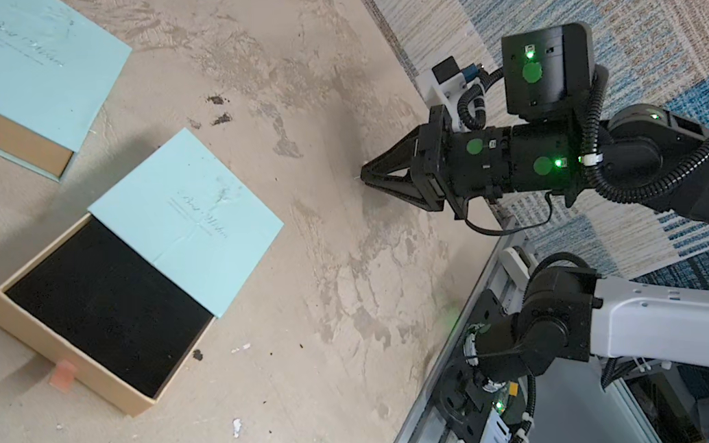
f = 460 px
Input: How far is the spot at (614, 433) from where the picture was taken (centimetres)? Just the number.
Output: 64.4
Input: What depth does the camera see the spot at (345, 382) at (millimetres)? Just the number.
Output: 368
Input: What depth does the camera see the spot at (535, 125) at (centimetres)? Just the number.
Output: 39.0
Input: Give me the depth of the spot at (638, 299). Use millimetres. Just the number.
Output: 370
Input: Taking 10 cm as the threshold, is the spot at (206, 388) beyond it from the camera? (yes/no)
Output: yes
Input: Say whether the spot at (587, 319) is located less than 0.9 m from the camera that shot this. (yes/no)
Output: yes
